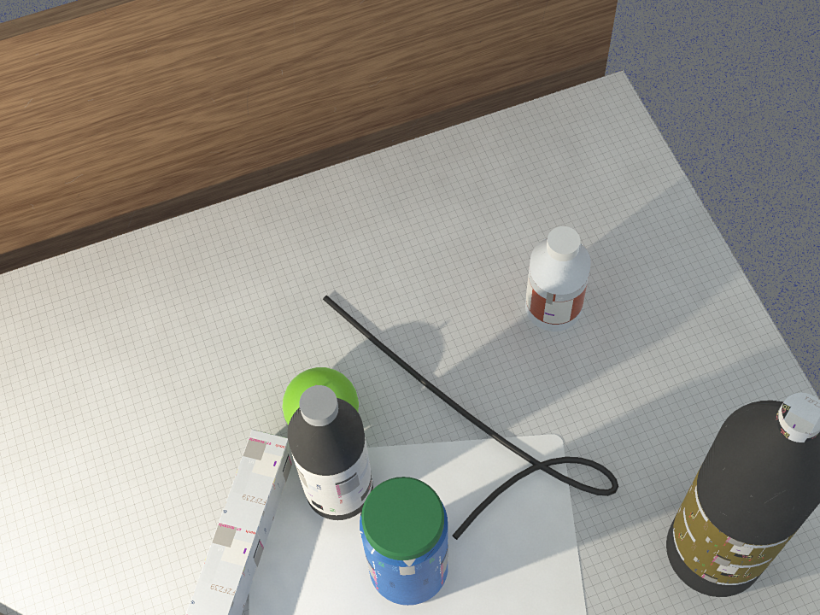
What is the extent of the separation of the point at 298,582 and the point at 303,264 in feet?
1.092

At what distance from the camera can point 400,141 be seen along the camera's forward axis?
1.394 metres

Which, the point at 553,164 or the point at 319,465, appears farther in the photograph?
the point at 553,164

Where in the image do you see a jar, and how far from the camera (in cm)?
[405, 540], 94.1 cm

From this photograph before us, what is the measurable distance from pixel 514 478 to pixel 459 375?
12.0 centimetres

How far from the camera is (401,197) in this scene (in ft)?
4.171

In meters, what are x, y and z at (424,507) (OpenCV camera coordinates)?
(0.011, 0.160, 0.953)

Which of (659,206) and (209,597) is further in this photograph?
(659,206)

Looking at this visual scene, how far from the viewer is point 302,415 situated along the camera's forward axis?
948mm

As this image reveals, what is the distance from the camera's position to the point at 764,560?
0.970m

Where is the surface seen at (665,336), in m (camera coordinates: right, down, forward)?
(0.253, 0.029, 1.183)

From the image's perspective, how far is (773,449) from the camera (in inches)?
32.69

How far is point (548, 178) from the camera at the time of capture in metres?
1.277

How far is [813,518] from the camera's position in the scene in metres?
1.091

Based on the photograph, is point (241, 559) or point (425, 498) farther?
point (241, 559)

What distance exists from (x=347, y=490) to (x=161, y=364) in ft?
0.859

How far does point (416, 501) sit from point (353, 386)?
0.634 feet

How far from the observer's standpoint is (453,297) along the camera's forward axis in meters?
1.212
